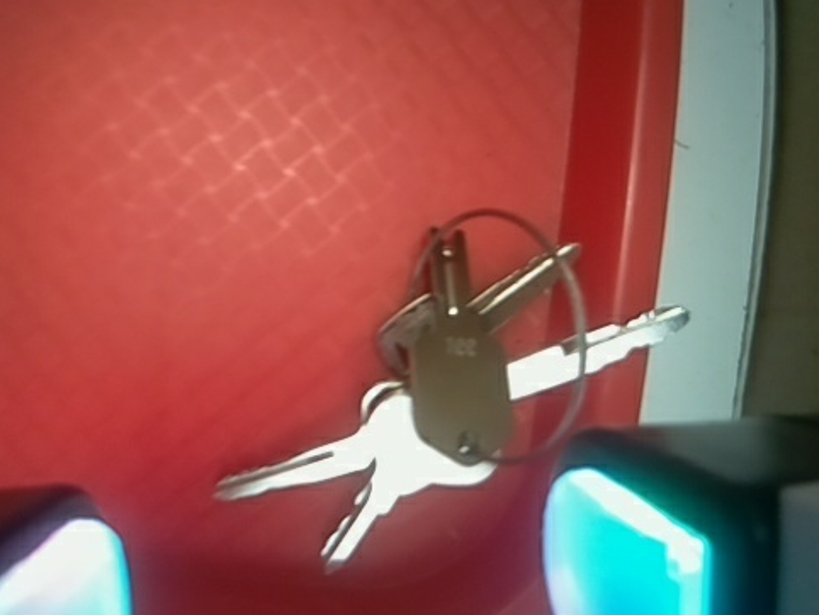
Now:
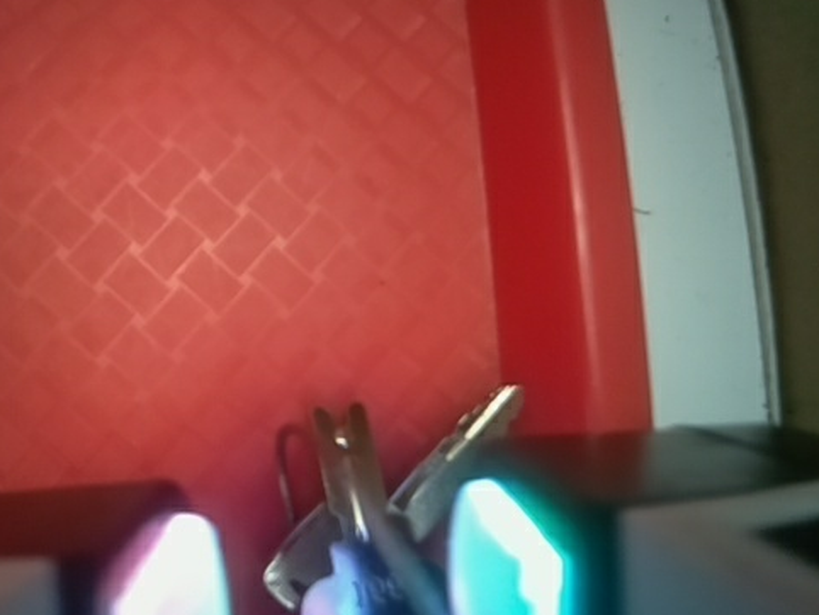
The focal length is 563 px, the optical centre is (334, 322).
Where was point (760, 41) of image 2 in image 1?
[796, 35]
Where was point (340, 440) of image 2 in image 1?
[446, 252]
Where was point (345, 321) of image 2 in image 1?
[460, 176]
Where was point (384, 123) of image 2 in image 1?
[511, 41]
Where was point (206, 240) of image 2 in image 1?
[375, 101]
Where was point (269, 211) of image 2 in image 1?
[421, 88]
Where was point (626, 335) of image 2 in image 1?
[653, 210]
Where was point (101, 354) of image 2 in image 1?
[291, 166]
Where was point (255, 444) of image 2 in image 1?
[385, 248]
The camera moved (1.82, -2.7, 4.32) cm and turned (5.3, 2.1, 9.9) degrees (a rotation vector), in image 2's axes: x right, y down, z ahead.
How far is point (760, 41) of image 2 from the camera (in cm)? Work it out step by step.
Match in image 1: (796, 35)
Lens distortion: too large to triangulate
Estimated depth ≈ 10.9 cm
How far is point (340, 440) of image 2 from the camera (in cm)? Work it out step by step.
Match in image 1: (446, 252)
Lens distortion: small
Corrected for the turn = (446, 252) rotated by (-5.3, -2.1, -9.9) degrees = (415, 288)
Disparity in y = 288 − 440 = -152 px
Pixels from centre = 288 − 322 = -34 px
Depth = (focal length × move down − pixels from centre × move ahead) / disparity = (563 × (-2.7) − (-34) × 4.32) / (-152) = (-1520.1 − (-146.88)) / (-152) = -1373.22 / (-152) = 9.0 cm
